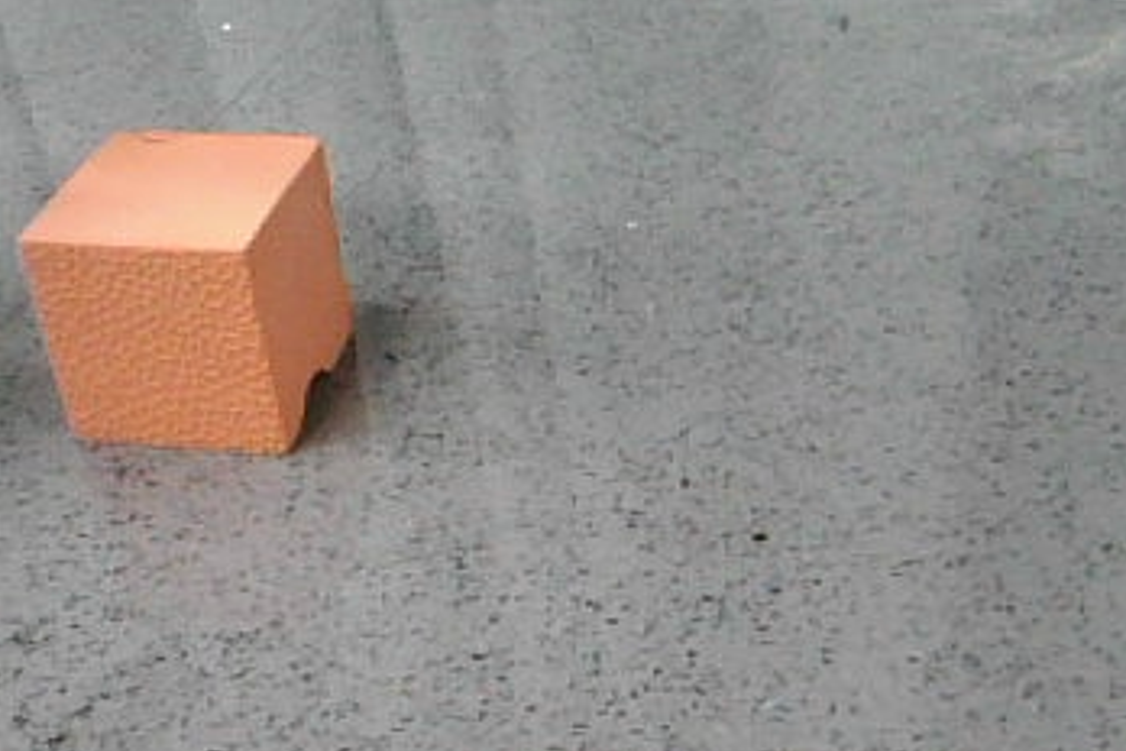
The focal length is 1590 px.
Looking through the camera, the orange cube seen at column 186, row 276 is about 380 millimeters away.
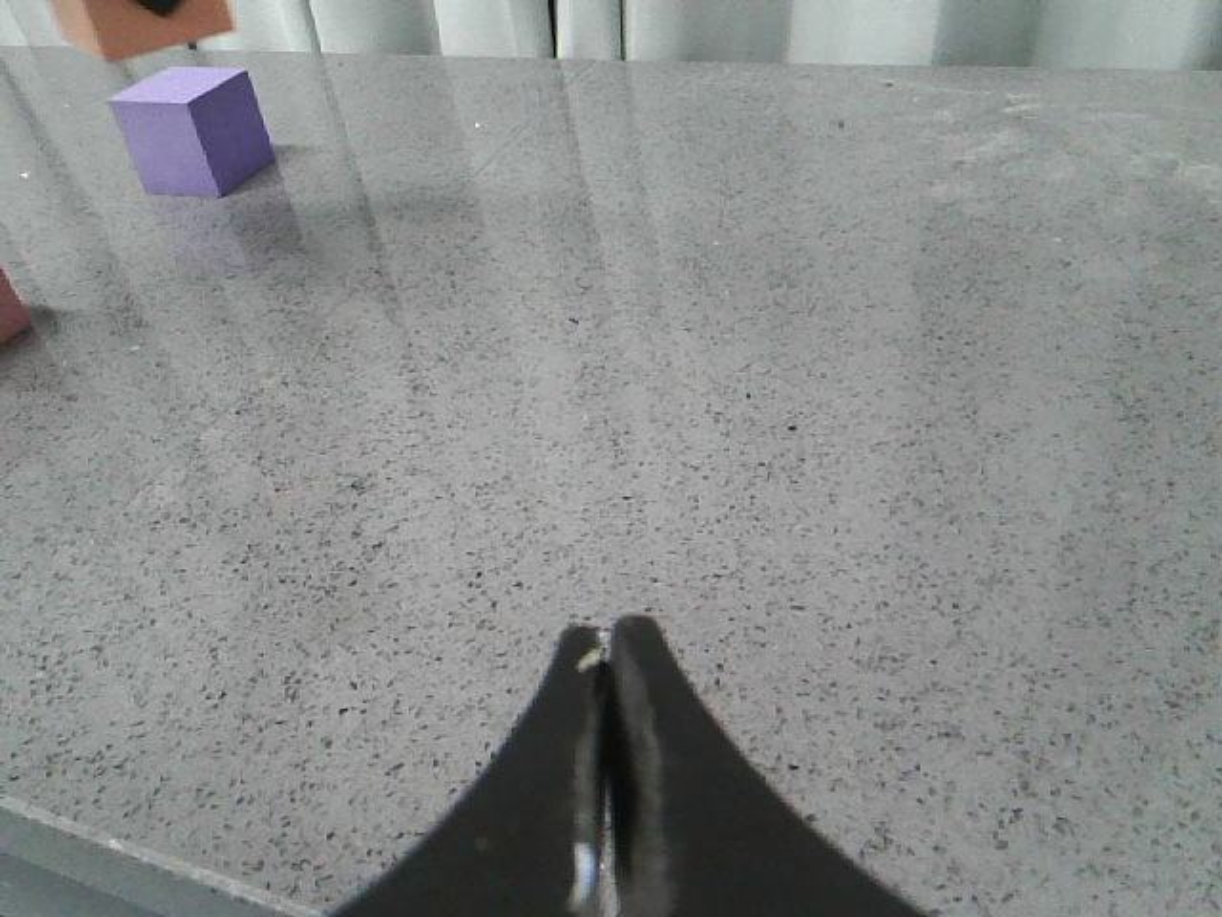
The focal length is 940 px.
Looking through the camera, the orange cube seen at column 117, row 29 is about 418 millimeters away.
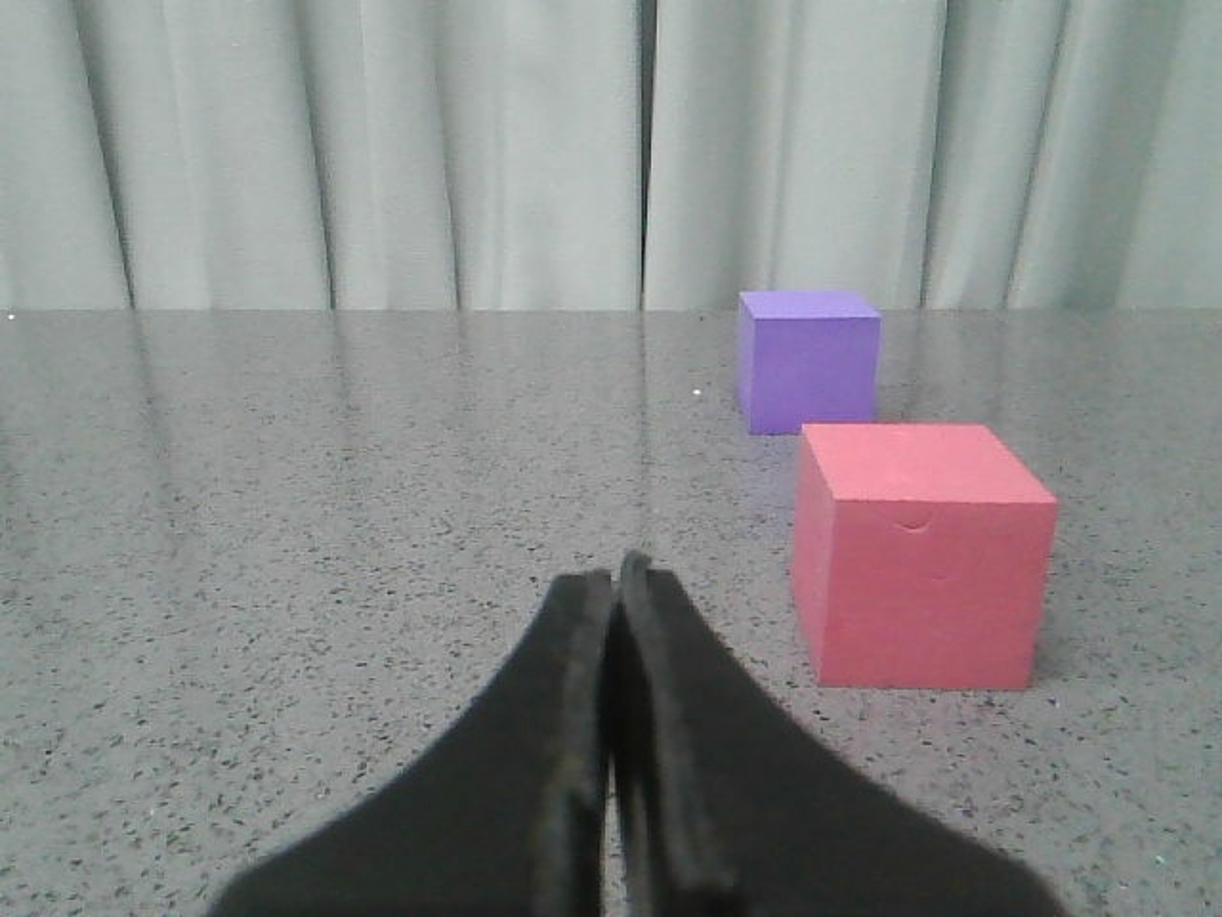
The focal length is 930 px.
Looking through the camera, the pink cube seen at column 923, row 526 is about 257 millimeters away.
